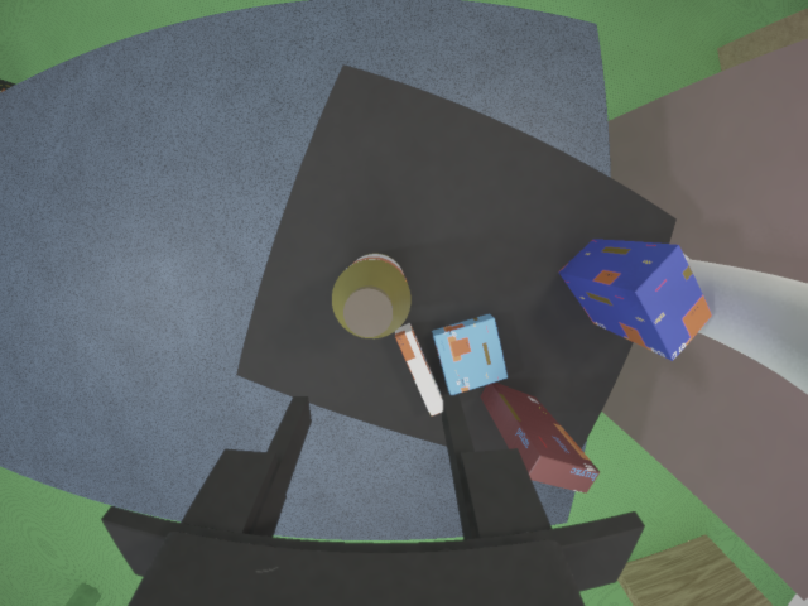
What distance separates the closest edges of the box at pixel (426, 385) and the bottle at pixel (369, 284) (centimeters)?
Around 2 cm.
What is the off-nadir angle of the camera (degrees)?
Around 10°.
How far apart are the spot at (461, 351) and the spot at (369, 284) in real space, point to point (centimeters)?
Around 16 cm.
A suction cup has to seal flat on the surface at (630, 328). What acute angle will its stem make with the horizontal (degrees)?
Around 0°.
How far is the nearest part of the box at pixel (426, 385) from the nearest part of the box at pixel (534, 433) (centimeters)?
Around 4 cm.
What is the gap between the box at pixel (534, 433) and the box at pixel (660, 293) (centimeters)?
Around 11 cm.
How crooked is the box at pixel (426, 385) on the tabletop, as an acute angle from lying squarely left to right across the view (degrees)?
Around 67°.
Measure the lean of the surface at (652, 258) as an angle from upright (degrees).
Around 0°.
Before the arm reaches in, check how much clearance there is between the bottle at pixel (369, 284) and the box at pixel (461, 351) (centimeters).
Around 5 cm.
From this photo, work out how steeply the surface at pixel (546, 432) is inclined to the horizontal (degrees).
Around 90°.
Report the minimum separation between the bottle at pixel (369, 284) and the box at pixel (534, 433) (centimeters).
Around 13 cm.
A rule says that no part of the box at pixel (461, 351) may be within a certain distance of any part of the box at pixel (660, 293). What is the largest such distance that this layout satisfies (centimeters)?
Around 9 cm.
